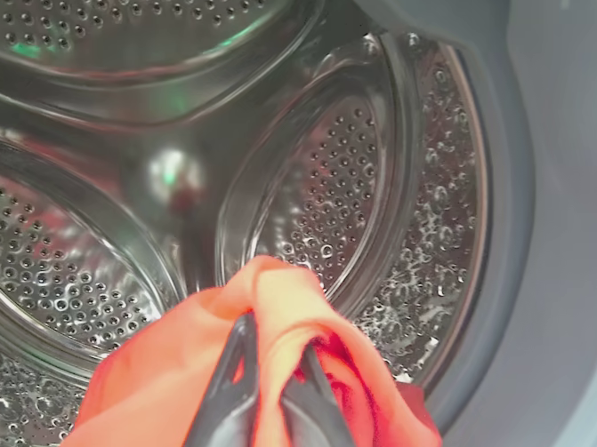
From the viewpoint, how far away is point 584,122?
0.119 metres

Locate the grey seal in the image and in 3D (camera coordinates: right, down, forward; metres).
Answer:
[580,206], at (0.079, -0.004, 0.130)

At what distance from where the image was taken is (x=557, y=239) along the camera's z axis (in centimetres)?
13.9

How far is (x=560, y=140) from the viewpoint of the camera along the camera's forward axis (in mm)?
127

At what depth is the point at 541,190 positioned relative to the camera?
0.456 ft

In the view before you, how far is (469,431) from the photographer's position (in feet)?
0.549

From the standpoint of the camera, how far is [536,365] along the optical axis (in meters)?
0.150

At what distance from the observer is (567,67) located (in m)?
0.115

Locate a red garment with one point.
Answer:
(153,436)

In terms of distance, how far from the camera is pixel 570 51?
11.1cm
